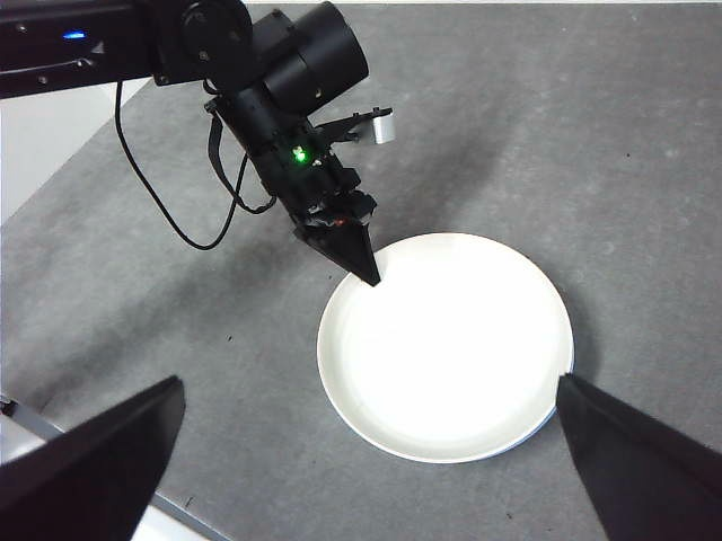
Please determine how far apart pixel (322, 393) and pixel (432, 462) are. Measure in centimetres. Round it. Tell me briefly.
12 cm

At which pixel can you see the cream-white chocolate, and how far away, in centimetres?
I can't tell, because I don't see any cream-white chocolate.

